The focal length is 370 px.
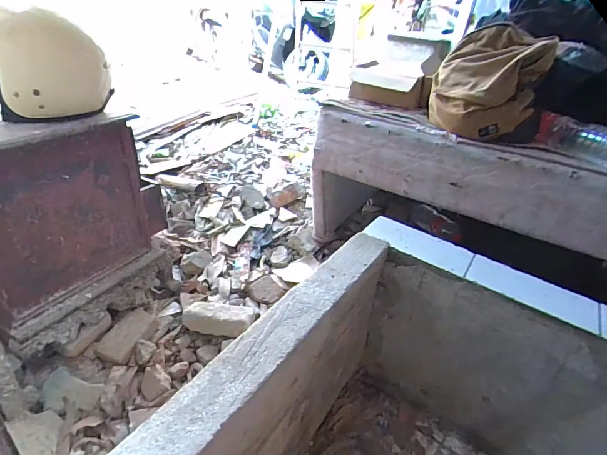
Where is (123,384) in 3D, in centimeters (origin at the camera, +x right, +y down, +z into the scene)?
(-45.3, 39.6, 94.4)

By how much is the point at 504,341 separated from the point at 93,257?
114.3cm

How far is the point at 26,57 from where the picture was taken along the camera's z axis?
31.49 inches

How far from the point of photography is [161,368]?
3.284 ft

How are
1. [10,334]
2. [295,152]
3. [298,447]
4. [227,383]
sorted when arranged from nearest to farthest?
[227,383] → [10,334] → [298,447] → [295,152]

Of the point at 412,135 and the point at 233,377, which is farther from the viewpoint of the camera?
the point at 412,135

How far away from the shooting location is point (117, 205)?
1048mm

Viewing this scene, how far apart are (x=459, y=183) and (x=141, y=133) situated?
2006 millimetres

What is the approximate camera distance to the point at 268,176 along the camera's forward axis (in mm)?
2011

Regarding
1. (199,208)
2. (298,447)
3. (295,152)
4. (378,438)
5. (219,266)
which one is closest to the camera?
(298,447)

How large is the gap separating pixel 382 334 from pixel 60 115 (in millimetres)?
1070

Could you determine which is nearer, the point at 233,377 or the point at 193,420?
the point at 193,420

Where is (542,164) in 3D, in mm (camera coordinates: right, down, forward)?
(588, -154, 920)

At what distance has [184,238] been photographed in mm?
1520

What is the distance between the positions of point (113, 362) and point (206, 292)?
1.206ft

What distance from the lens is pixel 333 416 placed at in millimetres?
1179

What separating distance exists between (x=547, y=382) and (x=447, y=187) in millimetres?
589

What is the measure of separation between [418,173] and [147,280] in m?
0.895

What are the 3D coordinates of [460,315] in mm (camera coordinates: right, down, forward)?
(443, 249, 1054)

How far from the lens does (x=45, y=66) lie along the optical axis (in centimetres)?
82.5

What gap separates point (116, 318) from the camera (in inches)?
43.46

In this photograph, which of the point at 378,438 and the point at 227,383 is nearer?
the point at 227,383

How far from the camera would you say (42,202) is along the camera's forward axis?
877mm
